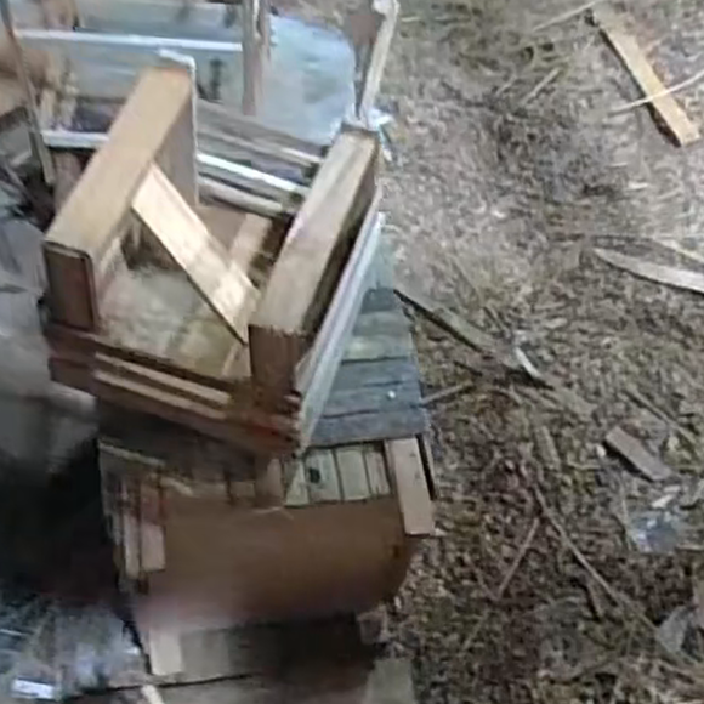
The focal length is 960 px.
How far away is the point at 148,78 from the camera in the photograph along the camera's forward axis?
0.699m

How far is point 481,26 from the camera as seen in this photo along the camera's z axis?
1427mm

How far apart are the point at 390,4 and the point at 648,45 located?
1.416 feet

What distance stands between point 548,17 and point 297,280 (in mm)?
955

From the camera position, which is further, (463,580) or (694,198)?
(694,198)

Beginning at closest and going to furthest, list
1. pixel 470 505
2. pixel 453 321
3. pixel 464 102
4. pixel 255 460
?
pixel 255 460, pixel 470 505, pixel 453 321, pixel 464 102

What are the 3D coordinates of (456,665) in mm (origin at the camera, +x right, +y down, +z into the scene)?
(102, 306, 909)

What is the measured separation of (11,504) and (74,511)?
6.1 centimetres

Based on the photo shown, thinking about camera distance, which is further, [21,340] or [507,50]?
[507,50]

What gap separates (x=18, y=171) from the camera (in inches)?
52.31

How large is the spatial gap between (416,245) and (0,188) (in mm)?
542

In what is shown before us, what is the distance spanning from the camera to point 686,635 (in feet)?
2.889

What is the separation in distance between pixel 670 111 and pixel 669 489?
0.585 metres

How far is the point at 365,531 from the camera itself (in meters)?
0.810

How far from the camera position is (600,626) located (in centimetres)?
90.7

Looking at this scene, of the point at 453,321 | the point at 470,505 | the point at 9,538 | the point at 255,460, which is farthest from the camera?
the point at 453,321

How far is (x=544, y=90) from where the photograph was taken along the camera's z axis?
1.358 m

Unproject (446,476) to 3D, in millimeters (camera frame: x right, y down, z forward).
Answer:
(104, 138, 1049)

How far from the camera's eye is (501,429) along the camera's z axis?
41.59 inches

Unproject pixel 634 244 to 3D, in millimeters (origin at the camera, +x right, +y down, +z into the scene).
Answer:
(350, -132, 1195)

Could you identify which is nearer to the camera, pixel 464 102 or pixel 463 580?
pixel 463 580

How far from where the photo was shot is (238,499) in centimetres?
72.5

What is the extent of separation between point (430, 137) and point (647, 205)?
30.2 centimetres
